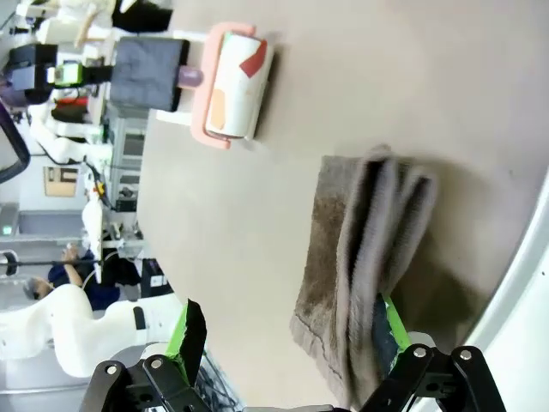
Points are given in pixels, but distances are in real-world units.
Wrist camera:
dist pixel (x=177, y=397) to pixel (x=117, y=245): 234.8 centimetres
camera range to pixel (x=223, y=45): 28.9 centimetres
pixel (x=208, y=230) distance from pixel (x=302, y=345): 23.2 centimetres
